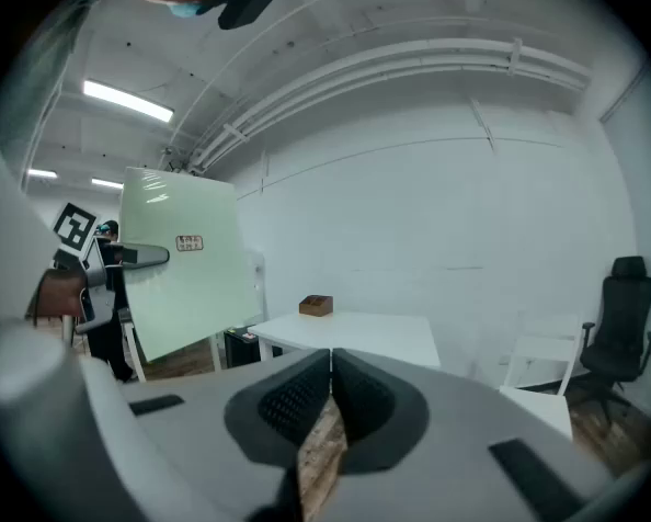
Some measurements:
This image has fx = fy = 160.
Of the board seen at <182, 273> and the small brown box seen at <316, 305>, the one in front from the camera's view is the board.
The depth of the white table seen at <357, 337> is 0.72 m.
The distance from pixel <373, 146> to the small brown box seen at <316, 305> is 1.51 m.
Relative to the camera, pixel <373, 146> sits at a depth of 1.36 m.
